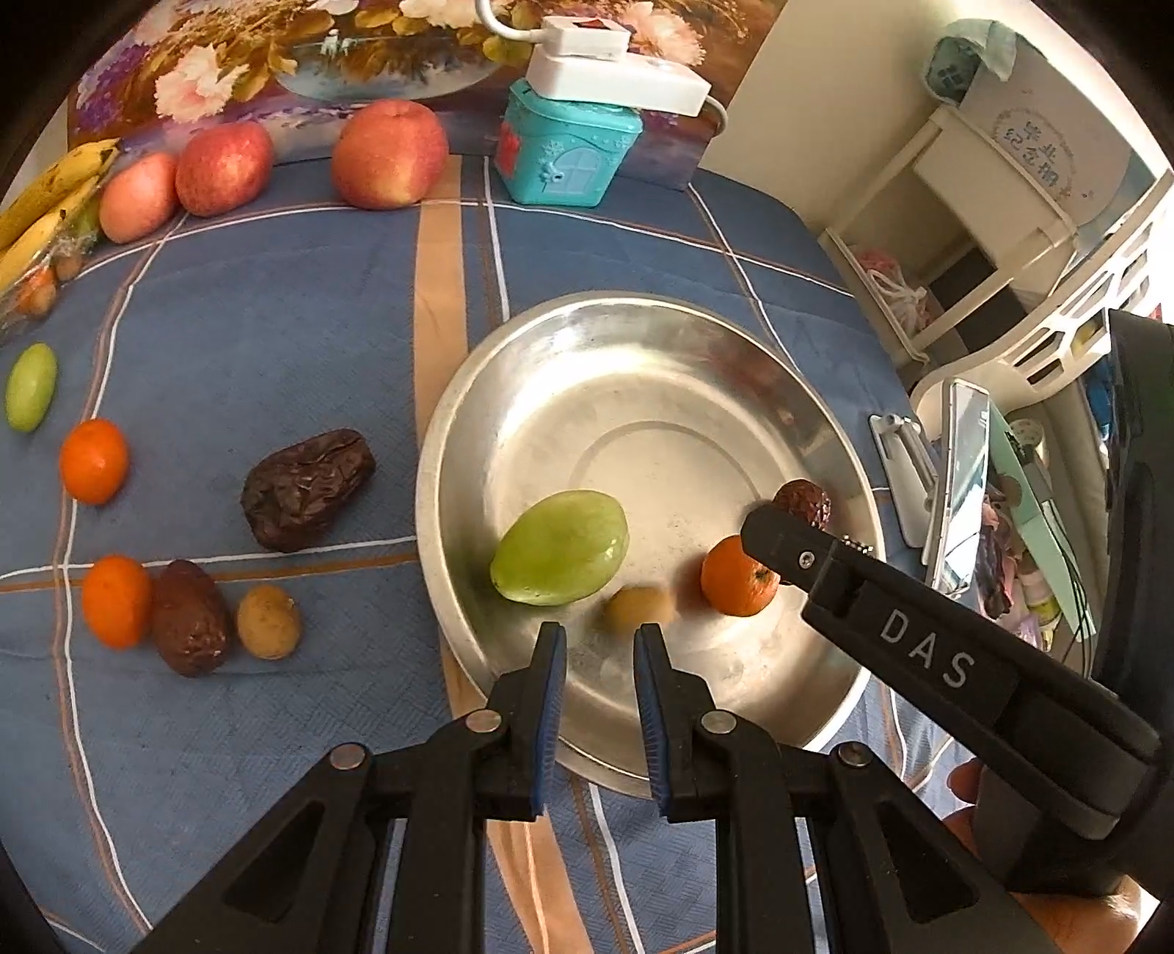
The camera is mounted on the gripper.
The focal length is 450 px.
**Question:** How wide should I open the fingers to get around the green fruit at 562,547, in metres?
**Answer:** About 0.047 metres

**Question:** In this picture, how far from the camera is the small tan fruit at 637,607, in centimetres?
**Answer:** About 17.4 centimetres

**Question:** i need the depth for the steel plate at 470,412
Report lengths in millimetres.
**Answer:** About 162 millimetres

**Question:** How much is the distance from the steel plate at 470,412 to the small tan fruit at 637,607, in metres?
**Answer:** About 0.099 metres

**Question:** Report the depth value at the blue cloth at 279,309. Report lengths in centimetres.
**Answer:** About 16.6 centimetres

